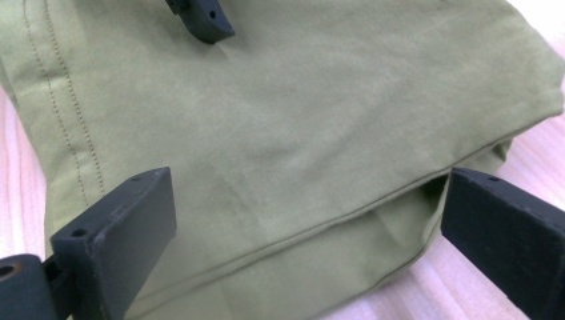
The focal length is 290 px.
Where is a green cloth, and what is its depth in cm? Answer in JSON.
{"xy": [311, 120], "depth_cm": 13.5}
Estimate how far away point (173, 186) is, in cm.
12.1
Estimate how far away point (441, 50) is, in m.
0.13
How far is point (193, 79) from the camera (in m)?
0.13
